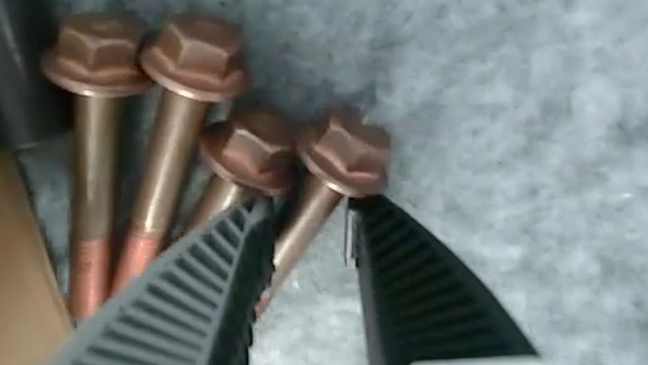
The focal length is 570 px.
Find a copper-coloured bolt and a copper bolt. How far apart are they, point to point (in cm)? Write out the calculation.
Copper-coloured bolt: at (247, 148), depth ≈ 11.3 cm
Copper bolt: at (93, 58), depth ≈ 10.7 cm
Difference in the image plane ≈ 3.3 cm
Depth difference = 11.3 − 10.7 = 0.6 cm
Total distance = √(difference in the image plane² + depth difference²) = √(3.3² + 0.6²) = 3.4 cm
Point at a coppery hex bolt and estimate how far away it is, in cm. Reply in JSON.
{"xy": [343, 151], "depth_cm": 11.2}
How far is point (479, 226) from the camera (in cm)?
12.6
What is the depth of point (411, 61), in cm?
11.2
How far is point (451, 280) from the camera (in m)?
0.09
